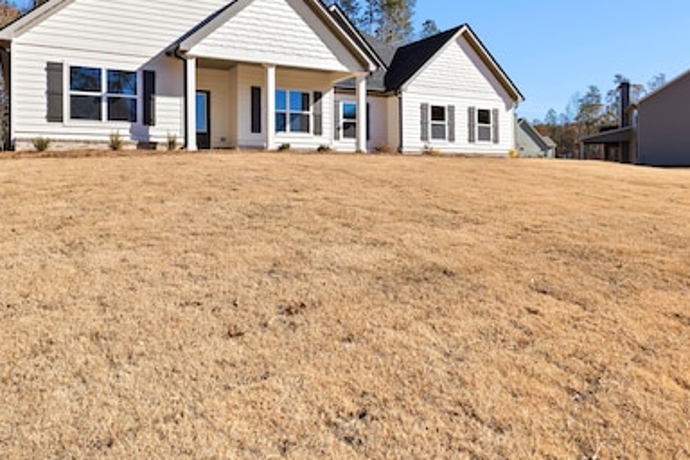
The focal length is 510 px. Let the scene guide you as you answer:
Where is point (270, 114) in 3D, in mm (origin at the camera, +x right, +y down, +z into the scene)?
(-2237, -3436, 14723)

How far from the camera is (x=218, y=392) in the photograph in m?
3.15

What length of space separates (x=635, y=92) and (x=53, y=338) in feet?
238

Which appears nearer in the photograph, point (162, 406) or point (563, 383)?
point (162, 406)

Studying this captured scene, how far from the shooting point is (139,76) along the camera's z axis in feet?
44.0

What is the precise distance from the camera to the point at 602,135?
144ft

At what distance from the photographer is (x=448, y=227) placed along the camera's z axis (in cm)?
707

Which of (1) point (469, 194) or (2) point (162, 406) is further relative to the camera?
(1) point (469, 194)

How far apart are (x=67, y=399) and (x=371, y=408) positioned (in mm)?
1774

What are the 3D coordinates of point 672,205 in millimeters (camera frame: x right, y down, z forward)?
(5582, -505, 9979)

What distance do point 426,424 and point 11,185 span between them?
7.44 m

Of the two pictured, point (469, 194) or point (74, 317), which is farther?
point (469, 194)

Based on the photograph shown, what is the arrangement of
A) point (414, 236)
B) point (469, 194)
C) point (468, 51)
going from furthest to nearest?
point (468, 51)
point (469, 194)
point (414, 236)

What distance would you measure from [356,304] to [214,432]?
1.88 meters

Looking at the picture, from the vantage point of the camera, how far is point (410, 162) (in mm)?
14096

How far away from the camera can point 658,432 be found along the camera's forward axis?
3.32 m

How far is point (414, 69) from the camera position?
20305 mm

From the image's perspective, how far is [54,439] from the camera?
2.64m

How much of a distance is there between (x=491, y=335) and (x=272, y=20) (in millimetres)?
12528

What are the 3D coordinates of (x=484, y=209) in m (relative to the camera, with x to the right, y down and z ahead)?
(2.06, -0.36, 8.32)

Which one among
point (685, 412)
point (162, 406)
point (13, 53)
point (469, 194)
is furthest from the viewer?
point (13, 53)

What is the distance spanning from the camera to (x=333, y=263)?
5.36 meters

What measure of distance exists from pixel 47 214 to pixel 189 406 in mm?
4500
